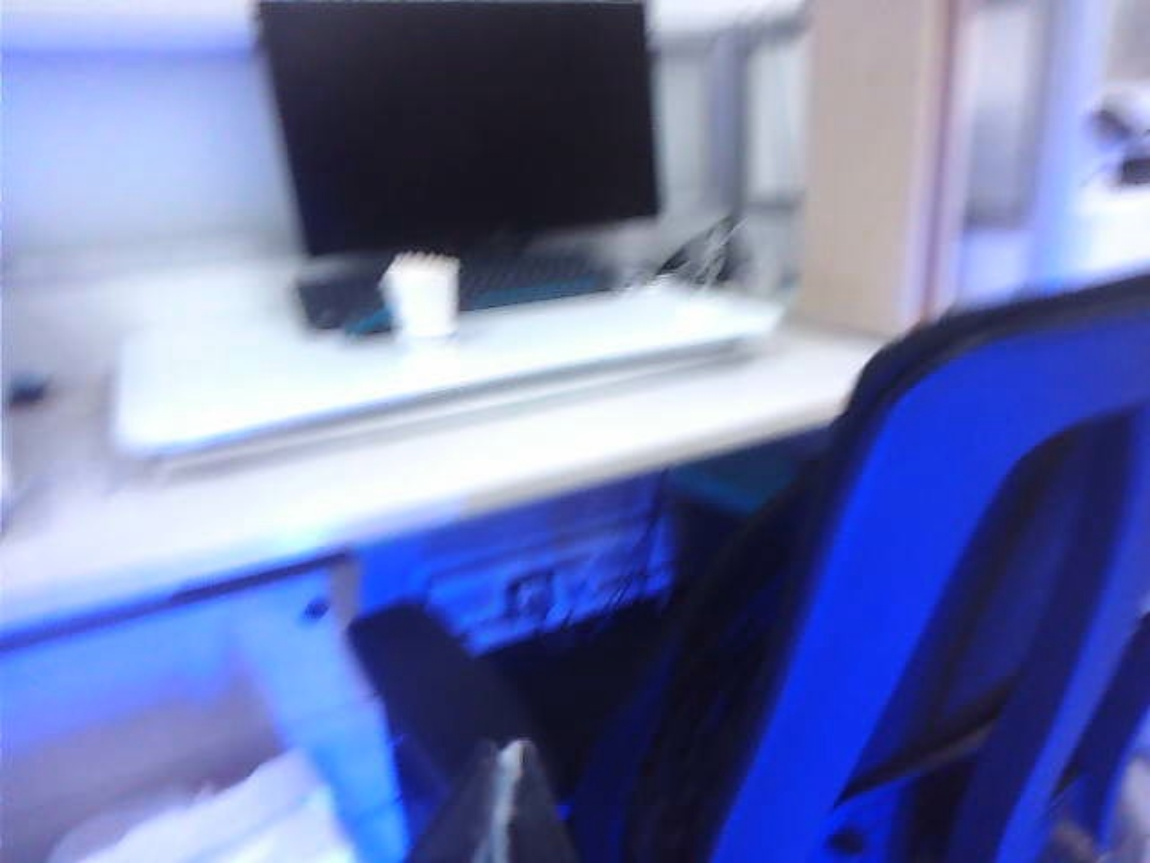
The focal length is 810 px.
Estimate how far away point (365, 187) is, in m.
1.036
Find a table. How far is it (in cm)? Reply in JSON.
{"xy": [360, 488], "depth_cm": 69.3}
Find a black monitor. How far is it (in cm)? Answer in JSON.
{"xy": [460, 117], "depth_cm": 104.7}
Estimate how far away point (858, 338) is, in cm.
103.0
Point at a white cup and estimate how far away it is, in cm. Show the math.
Position in the image: (423, 292)
Opposite edges: (385, 297), (459, 297)
Size in the image = 459 − 385 = 74 px
Physical size ≈ 8.2 cm
Depth = focal length × physical size ÷ size in the image = 810 × 8.2 ÷ 74 = 89.8 cm
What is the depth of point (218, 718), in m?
0.821
